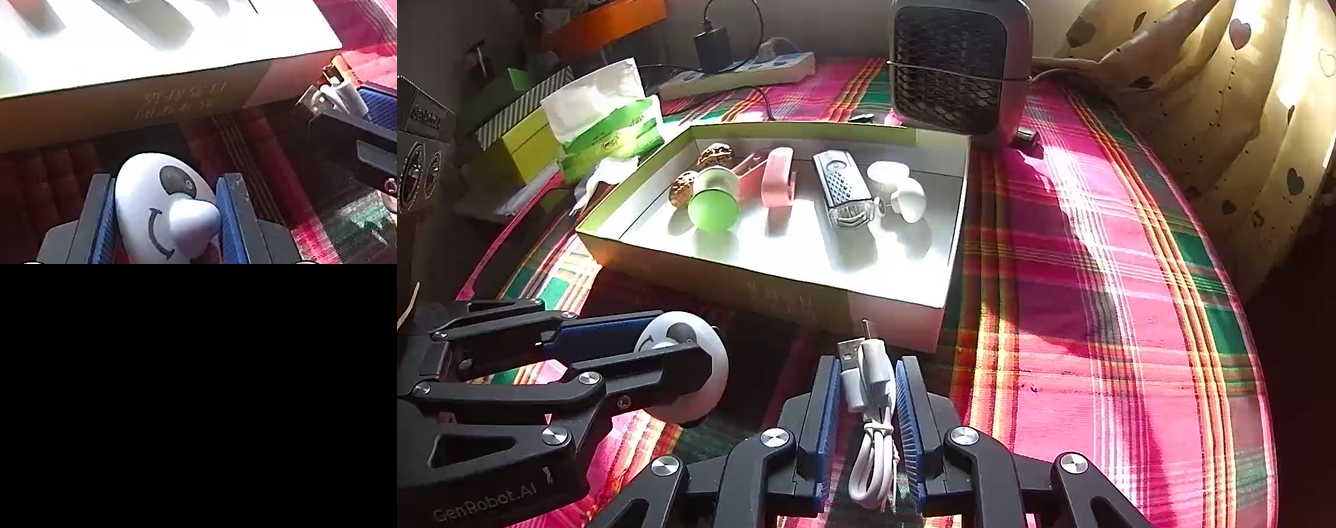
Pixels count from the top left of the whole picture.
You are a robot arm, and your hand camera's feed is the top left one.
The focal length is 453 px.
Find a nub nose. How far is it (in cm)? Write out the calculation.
Pixel: (193, 222)
Edge pixels: (174, 242), (209, 202)
Span in pixels = sqrt((209 - 174)^2 + (242 - 202)^2) = 53 px
Real span: about 1.3 cm
Depth = focal length * real span / span in pixels = 453 * 1.3 / 53 = 11.1 cm
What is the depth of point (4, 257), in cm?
13.5
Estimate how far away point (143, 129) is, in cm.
17.7
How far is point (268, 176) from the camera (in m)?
0.177
